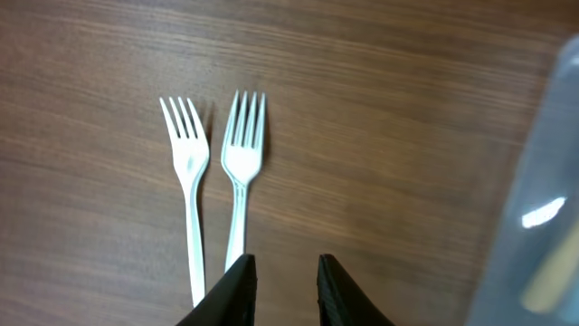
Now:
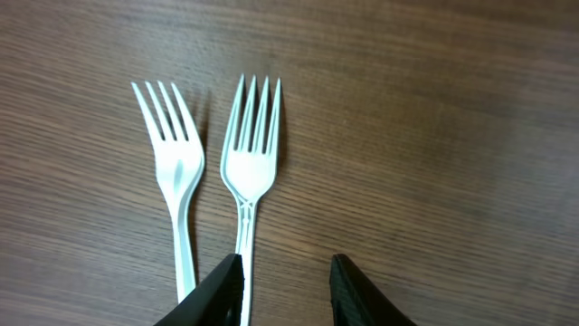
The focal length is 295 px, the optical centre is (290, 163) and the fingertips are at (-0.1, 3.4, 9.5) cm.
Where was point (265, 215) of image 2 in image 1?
[254, 194]
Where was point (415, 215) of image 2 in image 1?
[363, 193]
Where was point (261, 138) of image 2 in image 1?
[251, 136]
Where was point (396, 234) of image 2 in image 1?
[349, 207]
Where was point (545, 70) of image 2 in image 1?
[453, 88]
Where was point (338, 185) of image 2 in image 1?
[307, 171]
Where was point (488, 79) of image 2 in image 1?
[411, 93]
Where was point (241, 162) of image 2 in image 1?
[236, 154]
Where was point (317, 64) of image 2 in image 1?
[290, 83]
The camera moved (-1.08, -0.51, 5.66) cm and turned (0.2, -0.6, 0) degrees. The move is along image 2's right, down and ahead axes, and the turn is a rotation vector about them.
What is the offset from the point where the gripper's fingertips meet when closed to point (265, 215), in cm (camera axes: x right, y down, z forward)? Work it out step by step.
Match in image 1: (254, 194)
Lens distortion: small
Without the rotation = (254, 194) rotated by (-0.2, 0.6, 0) degrees = (257, 195)
Parallax in y = 195 - 215 = -20 px
Pixels from centre = 195 - 163 = 32 px
Depth = (focal length · move down - pixels from centre · move ahead) / parallax = (295 · (-0.51) - 32 · 5.66) / (-20) = (-150.45 - 181.12) / (-20) = -331.57 / (-20) = 16.6 cm
Right of the camera = (x - centre x) · depth / focal length = (265 - 290) · 16.6 / 295 = -1.4 cm
Down from the camera = (y - centre y) · depth / focal length = (215 - 163) · 16.6 / 295 = 2.9 cm
Offset = (right, down, depth) - fingertips = (-1.4, 2.9, 16.6) - (-0.1, 3.4, 9.5) = (-1.3, -0.5, 7.1) cm
Between the fingers? no
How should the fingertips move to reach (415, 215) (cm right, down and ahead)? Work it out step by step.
Match in image 1: (363, 193)
Lens distortion: small
Without the rotation = (363, 193) rotated by (-0.2, 0.6, 0) degrees = (366, 194)
Parallax in x = 366 - 415 = -49 px
Pixels from centre = 366 - 290 = 76 px
Depth = (focal length · move right - pixels from centre · move ahead) / parallax = (295 · (-1.08) - 76 · 5.66) / (-49) = (-318.6 - 430.16) / (-49) = -748.76 / (-49) = 15.3 cm
Right of the camera = (x - centre x) · depth / focal length = (415 - 290) · 15.3 / 295 = 6.5 cm
Down from the camera = (y - centre y) · depth / focal length = (215 - 163) · 15.3 / 295 = 2.7 cm
Offset = (right, down, depth) - fingertips = (6.5, 2.7, 15.3) - (-0.1, 3.4, 9.5) = (6.6, -0.7, 5.8) cm
Between the fingers? no
